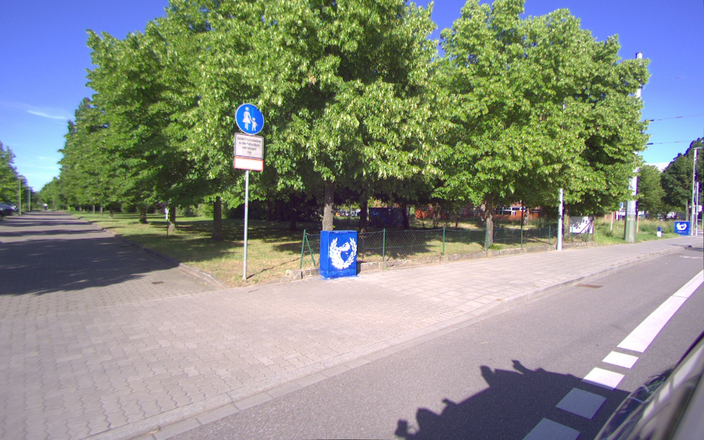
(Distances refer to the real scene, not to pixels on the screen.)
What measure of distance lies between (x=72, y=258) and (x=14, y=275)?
272 cm

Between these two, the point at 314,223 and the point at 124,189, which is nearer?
the point at 124,189

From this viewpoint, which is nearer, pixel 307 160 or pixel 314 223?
pixel 307 160

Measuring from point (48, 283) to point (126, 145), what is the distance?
7.40 m

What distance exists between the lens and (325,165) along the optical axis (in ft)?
24.1

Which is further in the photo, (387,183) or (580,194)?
(580,194)

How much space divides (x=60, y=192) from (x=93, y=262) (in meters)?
83.5

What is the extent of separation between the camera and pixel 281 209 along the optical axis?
37151 mm

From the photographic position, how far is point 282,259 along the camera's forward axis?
993cm

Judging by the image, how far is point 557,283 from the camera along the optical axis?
26.3ft

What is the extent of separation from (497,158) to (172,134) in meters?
10.5

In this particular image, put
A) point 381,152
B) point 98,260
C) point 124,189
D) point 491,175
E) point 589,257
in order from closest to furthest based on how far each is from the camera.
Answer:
point 381,152 → point 98,260 → point 491,175 → point 589,257 → point 124,189

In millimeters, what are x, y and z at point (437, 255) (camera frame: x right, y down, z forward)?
(2634, 1110, 10628)

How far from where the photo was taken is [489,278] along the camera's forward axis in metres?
8.19

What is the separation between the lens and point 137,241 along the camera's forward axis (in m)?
14.2

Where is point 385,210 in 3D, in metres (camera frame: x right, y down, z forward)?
(2.94, -0.40, 27.83)

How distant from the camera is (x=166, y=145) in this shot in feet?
38.0

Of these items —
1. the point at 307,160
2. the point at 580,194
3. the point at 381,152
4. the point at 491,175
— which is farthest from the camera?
the point at 580,194

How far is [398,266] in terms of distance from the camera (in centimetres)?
947

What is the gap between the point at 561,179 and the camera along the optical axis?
1325 centimetres

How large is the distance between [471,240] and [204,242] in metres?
11.5

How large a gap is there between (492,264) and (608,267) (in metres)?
3.58

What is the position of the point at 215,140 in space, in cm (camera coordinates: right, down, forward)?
(-264, -145, 731)
